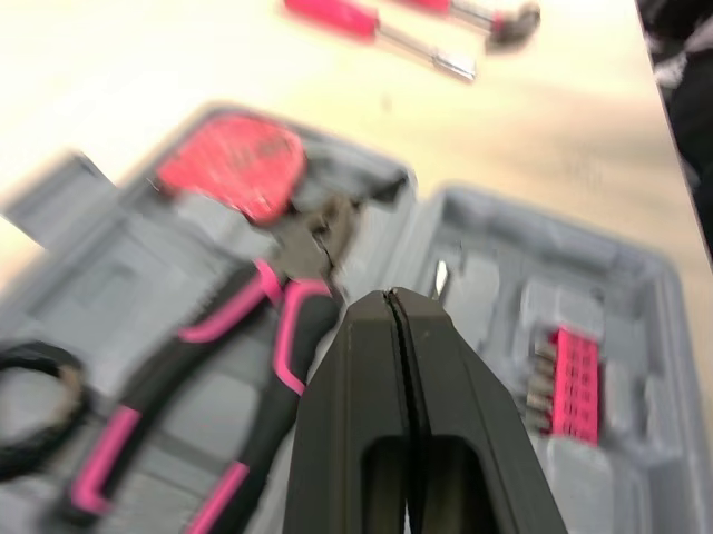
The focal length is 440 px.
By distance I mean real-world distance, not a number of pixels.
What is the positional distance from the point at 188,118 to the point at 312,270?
14.7 centimetres

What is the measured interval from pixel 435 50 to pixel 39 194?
28.8 cm

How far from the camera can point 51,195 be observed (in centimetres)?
17.0

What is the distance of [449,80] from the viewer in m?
0.313

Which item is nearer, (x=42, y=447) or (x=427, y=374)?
(x=427, y=374)

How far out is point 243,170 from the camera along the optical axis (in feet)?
0.666

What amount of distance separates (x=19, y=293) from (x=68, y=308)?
1.6 cm

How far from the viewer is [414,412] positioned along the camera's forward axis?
0.062m

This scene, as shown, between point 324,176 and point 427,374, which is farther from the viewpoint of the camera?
point 324,176

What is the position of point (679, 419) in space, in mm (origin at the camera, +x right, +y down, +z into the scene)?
(117, 55, 157)

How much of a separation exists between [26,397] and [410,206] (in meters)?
0.164

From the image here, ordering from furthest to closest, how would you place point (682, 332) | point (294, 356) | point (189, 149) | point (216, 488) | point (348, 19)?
point (348, 19) > point (189, 149) > point (682, 332) > point (294, 356) > point (216, 488)

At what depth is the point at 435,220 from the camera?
19.8 cm

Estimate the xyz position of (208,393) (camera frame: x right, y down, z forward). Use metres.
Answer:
(-0.051, 0.043, 0.149)

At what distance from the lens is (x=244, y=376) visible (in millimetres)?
153

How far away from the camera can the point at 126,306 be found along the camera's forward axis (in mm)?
164

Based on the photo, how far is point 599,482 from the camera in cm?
13.5

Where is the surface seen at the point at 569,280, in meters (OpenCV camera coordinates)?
(0.099, 0.006, 0.201)

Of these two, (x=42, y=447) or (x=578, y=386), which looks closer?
(x=42, y=447)

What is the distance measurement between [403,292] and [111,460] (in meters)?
0.106

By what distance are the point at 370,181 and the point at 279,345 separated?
0.333 feet

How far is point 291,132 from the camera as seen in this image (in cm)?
21.9

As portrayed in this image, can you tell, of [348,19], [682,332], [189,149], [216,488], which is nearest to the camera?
[216,488]
